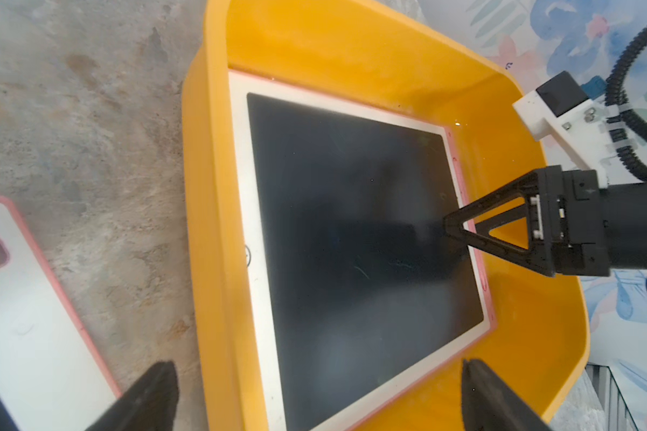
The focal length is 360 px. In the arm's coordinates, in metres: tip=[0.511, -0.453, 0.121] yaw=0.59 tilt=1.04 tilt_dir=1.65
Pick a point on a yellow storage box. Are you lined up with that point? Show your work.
Yellow storage box: at (293, 30)
Where the gripper would land, going straight down: (186, 356)
Error right in the picture ≈ 0.024 m
Error up in the picture ≈ 0.157 m
Picture right, in the arm's axes = (cos(yaw), sin(yaw)) = (cos(0.59), sin(0.59)) = (0.831, 0.556)
Picture up, in the arm's axes = (-sin(yaw), cos(yaw)) = (-0.556, 0.831)
Move = error right × picture right + error up × picture up = 0.024 × (0.831, 0.556) + 0.157 × (-0.556, 0.831) = (-0.067, 0.144) m
Goal = tip + move = (0.511, -0.453) + (-0.067, 0.144) = (0.444, -0.309) m
Distance to move = √((-0.067)² + 0.144²) = 0.159 m
Lined up (within 0.02 m)? 0.159 ≥ 0.02, so no
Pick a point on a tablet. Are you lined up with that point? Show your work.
Tablet: at (369, 292)
Where the gripper would land, going straight down: (186, 356)
Error right in the picture ≈ 0.119 m
Error up in the picture ≈ 0.031 m
Picture right, in the arm's axes = (cos(yaw), sin(yaw)) = (cos(0.59), sin(0.59)) = (0.831, 0.556)
Picture up, in the arm's axes = (-sin(yaw), cos(yaw)) = (-0.556, 0.831)
Move = error right × picture right + error up × picture up = 0.119 × (0.831, 0.556) + 0.031 × (-0.556, 0.831) = (0.082, 0.092) m
Goal = tip + move = (0.511, -0.453) + (0.082, 0.092) = (0.593, -0.361) m
Distance to move = √(0.082² + 0.092²) = 0.123 m
Lined up (within 0.02 m)? 0.123 ≥ 0.02, so no
